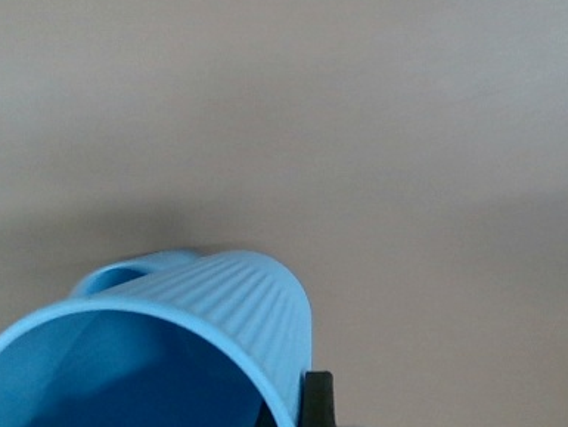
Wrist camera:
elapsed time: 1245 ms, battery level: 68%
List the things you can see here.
A blue ridged cup, a dark gripper tip, a plain greyish-brown surface.
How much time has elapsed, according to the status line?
The elapsed time is 1245 ms.
From the camera, how far is the spot at pixel x=331, y=195? No need to be exact.
19 inches
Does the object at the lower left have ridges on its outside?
Yes, it does.
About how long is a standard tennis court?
A standard tennis court is about 23.8 metres long.
Work out whether the spot at pixel x=452, y=101 or the held cup at x=145, y=398 is the more distant one.
the spot at pixel x=452, y=101
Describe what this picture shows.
A light blue ridged cup with its open end showing sits at the lower left, next to a dark gripper tip, against a plain greyish-brown surface.
